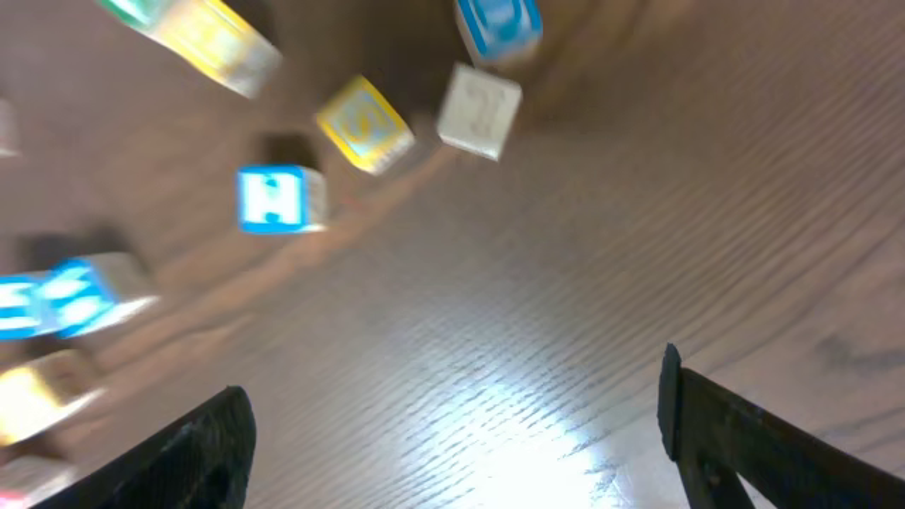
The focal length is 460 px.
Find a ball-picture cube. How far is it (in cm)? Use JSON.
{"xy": [280, 190], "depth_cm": 21.1}
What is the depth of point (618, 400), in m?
0.243
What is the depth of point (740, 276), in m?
0.235
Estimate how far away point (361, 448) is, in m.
0.251
